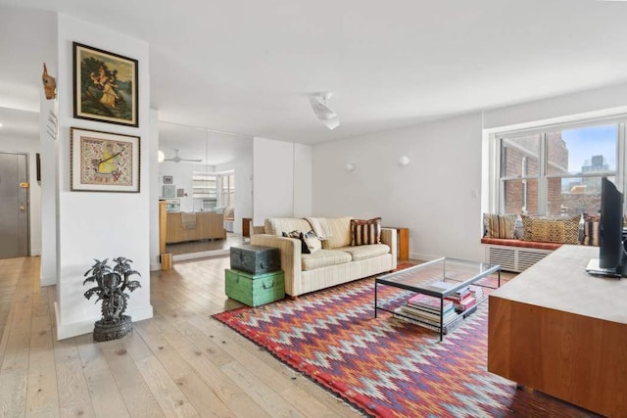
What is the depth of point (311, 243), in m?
3.437
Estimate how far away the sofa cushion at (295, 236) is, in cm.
341.6
